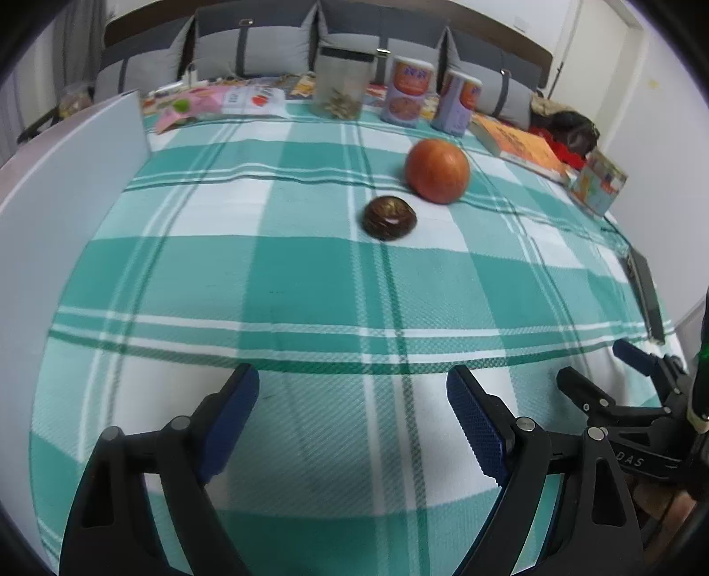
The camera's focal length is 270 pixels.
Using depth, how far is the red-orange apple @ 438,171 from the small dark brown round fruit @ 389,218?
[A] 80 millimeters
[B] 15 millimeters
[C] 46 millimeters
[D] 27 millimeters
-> A
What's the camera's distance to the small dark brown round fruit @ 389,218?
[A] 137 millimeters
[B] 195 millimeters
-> B
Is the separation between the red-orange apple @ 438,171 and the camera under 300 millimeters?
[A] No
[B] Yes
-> B
